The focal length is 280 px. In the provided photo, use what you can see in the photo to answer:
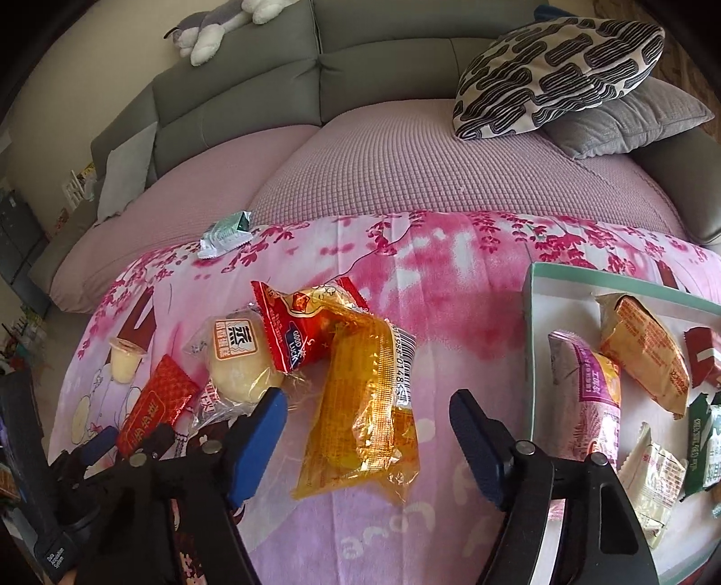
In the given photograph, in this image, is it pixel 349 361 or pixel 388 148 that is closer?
pixel 349 361

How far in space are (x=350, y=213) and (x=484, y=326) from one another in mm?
196

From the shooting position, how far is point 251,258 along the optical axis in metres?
0.267

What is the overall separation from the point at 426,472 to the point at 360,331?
86 mm

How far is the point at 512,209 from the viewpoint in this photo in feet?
0.815

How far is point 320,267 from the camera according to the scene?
0.237 metres

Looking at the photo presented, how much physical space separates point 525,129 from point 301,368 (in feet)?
1.383

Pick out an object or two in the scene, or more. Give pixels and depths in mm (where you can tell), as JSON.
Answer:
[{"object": "orange-wrapped snack", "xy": [367, 405], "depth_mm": 119}, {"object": "clear-wrapped pale bun", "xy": [241, 365]}, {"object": "pink sofa cover", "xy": [406, 158], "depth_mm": 318}, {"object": "teal-rimmed white box", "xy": [536, 315]}, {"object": "grey cushion", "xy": [631, 122]}, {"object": "patterned cushion", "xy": [559, 72]}]

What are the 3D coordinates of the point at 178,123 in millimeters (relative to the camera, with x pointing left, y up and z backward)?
(725, 753, -684)

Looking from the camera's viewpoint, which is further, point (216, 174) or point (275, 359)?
point (216, 174)

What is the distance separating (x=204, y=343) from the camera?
6.23 inches

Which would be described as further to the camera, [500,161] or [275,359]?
[500,161]

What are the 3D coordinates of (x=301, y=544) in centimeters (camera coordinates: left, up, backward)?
(3.8, -13.2, -11.8)

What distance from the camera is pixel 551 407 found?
0.119 metres

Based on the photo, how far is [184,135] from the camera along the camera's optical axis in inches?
27.06

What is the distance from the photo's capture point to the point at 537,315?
0.169 meters

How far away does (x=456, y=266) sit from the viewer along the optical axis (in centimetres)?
20.7

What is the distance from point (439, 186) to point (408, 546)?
32.7cm
